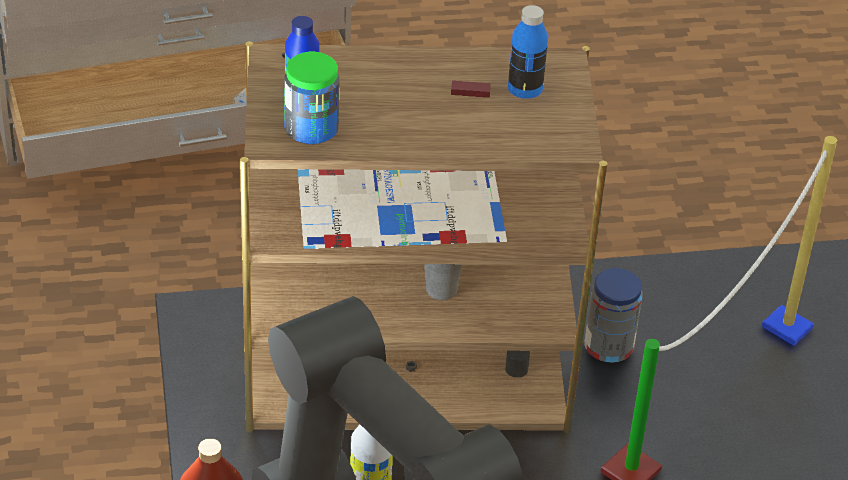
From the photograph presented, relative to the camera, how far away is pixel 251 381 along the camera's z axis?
3143mm

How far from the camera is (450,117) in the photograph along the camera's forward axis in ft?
9.615

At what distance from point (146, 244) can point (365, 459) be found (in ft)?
5.123

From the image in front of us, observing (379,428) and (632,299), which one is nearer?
(379,428)

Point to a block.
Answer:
[470, 89]

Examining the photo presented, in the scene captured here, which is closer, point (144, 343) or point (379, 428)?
point (379, 428)

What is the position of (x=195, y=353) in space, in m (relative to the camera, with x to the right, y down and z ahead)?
(-0.370, 0.184, 3.337)

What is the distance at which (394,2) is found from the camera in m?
5.145

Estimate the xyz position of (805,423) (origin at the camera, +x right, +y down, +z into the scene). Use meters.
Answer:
(0.608, 0.292, 3.284)

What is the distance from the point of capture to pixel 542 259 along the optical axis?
299.4 centimetres

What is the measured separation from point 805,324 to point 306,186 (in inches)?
35.76

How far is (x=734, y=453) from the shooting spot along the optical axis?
3230mm

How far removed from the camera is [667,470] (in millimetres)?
3199

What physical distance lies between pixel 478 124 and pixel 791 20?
242.6cm

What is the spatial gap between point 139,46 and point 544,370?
5.136 feet

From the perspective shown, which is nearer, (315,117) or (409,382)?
(315,117)

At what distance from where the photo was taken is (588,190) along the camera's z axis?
465.6 centimetres

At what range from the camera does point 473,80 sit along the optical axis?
2995 mm
